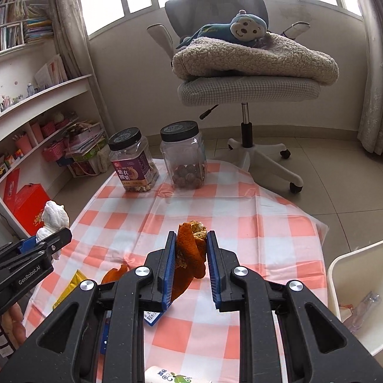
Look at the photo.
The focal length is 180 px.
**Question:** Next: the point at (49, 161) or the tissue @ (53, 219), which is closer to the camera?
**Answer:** It's the tissue @ (53, 219).

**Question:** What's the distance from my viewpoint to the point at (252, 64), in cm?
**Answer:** I'd estimate 38.7 centimetres.

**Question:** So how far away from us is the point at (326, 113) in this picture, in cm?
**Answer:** Estimated at 96.9 centimetres.

